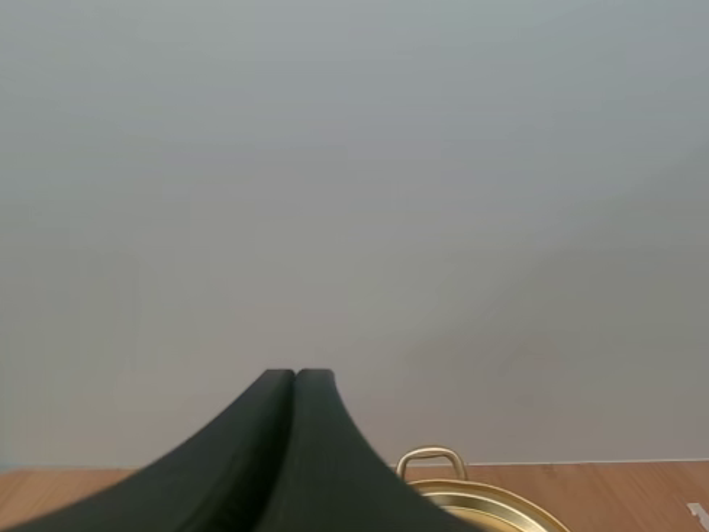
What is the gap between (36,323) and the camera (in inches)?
19.80

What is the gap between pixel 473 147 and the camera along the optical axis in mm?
442

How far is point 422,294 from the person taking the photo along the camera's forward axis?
0.49 meters

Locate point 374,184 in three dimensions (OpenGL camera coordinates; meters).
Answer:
(0.016, 0.066, -0.454)

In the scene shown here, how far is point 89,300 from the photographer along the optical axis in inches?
19.46

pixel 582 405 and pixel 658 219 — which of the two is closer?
pixel 658 219

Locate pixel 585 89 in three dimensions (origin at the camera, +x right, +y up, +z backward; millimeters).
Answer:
(176, 135, -424)

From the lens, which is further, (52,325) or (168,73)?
(52,325)

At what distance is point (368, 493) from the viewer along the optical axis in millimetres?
68

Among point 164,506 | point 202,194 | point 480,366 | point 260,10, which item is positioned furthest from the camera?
point 480,366

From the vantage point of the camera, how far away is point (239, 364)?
517mm

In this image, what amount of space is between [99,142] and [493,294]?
1.142 feet

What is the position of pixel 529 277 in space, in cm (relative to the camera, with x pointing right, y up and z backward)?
(15.0, -1.0, -48.3)

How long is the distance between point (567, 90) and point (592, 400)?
287 millimetres

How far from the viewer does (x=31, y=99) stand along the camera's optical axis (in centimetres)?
43.0

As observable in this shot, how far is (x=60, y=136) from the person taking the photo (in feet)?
1.45

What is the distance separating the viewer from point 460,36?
1.350ft

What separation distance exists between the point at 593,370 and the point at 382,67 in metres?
0.33

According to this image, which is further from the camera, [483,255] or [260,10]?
[483,255]

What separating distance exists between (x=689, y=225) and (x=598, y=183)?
9.0 cm

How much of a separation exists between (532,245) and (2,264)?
45.2 centimetres

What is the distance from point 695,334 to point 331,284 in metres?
0.33

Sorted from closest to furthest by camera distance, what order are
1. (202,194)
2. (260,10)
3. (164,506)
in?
(164,506) → (260,10) → (202,194)
